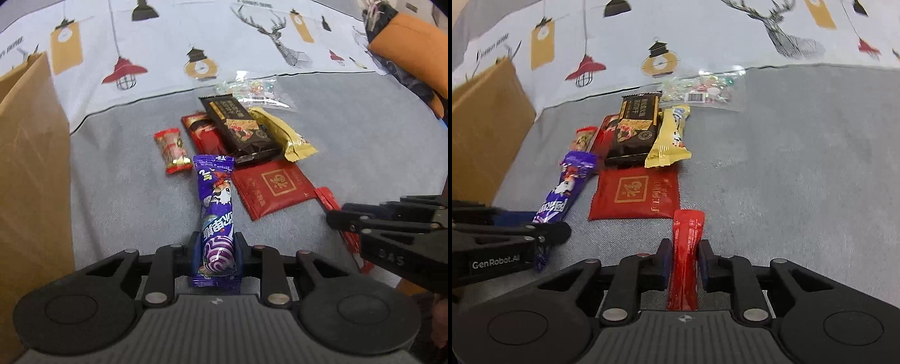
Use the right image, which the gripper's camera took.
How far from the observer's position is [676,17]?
1.243ft

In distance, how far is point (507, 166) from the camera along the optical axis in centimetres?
28.8

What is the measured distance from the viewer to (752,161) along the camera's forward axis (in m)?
0.212

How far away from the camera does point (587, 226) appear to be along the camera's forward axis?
0.196m

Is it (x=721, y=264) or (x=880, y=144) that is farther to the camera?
(x=880, y=144)

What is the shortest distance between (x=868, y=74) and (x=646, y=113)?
0.421 m

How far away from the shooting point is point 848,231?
5.79 inches

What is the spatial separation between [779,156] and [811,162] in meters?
0.034

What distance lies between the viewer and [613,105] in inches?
12.93

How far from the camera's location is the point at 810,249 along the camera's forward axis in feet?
0.478

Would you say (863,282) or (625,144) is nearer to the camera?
(863,282)

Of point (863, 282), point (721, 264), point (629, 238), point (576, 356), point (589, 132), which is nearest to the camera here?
point (576, 356)

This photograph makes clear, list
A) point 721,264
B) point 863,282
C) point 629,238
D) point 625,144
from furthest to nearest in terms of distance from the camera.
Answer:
1. point 625,144
2. point 629,238
3. point 863,282
4. point 721,264

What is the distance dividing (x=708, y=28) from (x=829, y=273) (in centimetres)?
42.7

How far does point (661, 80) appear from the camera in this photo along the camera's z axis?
0.357 m

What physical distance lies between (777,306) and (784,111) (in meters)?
0.246

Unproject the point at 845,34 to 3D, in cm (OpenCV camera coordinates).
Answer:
(38.1, -34.5, 36.3)

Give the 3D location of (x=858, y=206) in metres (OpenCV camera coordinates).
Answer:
(0.155, 0.019, 0.158)

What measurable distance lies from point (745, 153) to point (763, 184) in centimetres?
4.1

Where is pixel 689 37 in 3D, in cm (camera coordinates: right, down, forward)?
(2.0, -26.1, 37.3)

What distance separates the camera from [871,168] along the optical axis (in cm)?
18.0

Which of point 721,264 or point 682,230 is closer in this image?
point 721,264

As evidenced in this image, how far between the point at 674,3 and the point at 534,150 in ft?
1.234
